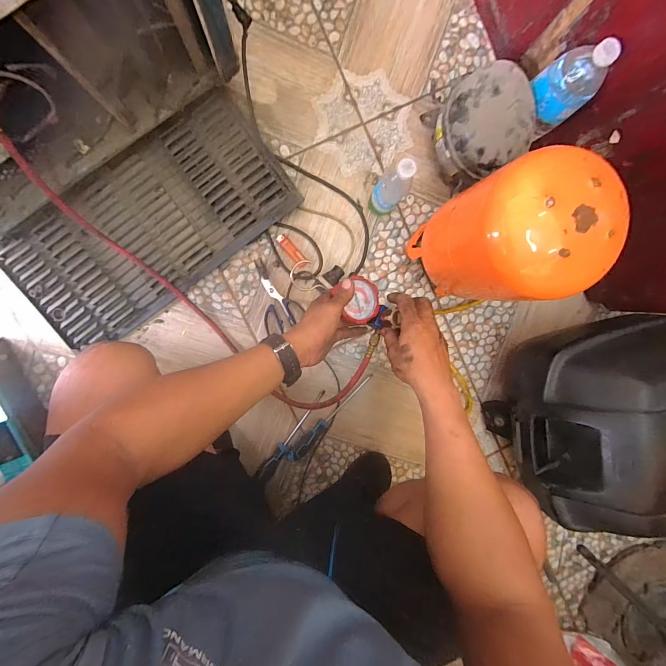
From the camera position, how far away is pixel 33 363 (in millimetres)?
665

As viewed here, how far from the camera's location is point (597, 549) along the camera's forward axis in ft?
2.75

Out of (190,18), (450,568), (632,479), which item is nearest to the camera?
(450,568)

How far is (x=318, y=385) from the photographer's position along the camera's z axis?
71.8 cm

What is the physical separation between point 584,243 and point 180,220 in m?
0.65

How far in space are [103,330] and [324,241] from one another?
1.578ft

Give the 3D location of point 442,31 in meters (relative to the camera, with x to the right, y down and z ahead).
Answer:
(0.225, -0.623, 0.675)

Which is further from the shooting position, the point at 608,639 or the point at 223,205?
the point at 608,639

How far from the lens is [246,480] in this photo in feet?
1.86

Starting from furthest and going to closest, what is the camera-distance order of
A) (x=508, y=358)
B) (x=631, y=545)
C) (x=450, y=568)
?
(x=631, y=545), (x=508, y=358), (x=450, y=568)

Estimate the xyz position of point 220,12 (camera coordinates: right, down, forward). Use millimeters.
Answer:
(-152, -433, 442)

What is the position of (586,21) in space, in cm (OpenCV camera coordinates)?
(39.0, -47.9, 50.2)

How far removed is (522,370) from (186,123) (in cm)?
80.5

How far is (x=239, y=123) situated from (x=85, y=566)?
699mm

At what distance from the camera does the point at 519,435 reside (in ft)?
2.04

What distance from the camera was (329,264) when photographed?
0.70m

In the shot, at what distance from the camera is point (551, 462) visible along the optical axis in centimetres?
60.7

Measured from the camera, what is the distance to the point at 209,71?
1.781ft

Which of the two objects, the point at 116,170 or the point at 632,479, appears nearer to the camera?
the point at 632,479

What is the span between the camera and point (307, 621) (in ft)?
0.79

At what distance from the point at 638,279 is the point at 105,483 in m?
0.89

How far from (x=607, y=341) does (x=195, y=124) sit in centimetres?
83.1

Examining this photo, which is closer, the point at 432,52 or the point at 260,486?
the point at 260,486
